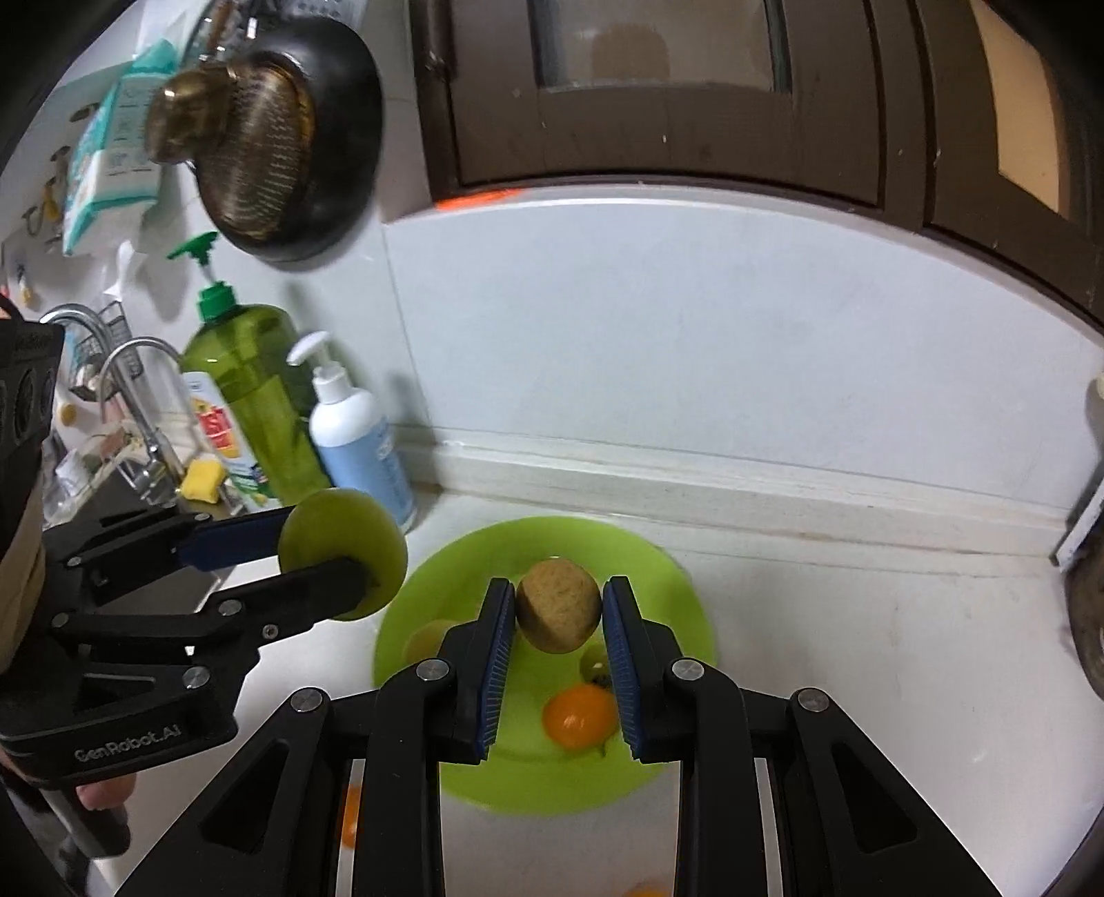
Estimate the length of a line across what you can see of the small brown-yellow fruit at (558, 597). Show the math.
Real span: about 2.8 cm
Opposite edges: (558, 557), (558, 653)
Span in pixels = 653 - 557 = 96 px
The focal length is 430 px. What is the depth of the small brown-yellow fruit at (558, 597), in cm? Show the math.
Distance from the camera = focal length * real span / span in pixels = 430 * 2.8 / 96 = 12.5 cm
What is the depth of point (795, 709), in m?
0.06
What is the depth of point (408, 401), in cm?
36.4
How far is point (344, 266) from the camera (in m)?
0.29
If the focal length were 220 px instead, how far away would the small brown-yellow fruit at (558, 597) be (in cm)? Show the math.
Distance from the camera = focal length * real span / span in pixels = 220 * 2.8 / 96 = 6.4 cm
